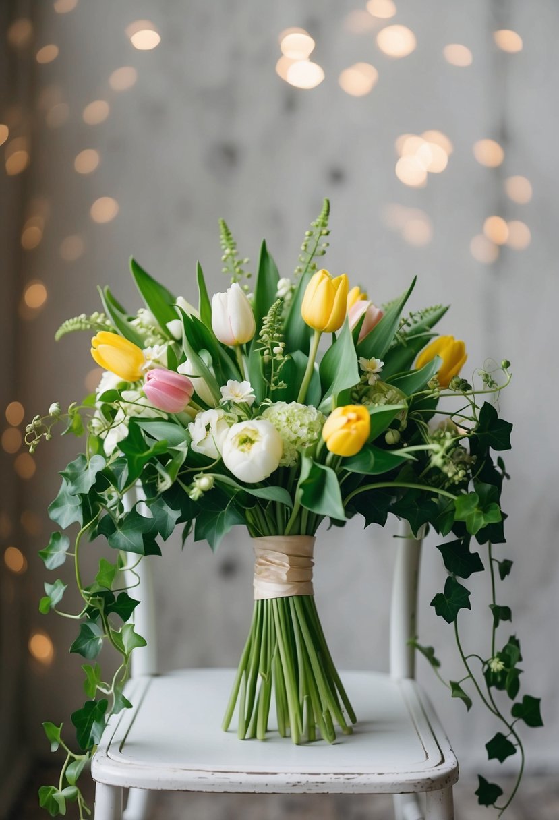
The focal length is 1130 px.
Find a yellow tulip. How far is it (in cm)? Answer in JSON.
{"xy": [326, 302], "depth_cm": 112.8}
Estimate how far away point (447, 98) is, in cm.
179.9
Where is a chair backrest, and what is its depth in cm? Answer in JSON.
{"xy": [396, 604], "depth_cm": 144.8}
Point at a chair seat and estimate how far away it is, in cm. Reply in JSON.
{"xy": [274, 763], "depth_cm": 112.1}
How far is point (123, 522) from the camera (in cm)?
114.5
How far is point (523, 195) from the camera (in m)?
1.809
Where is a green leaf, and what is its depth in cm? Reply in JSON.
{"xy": [265, 286], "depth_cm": 125.1}
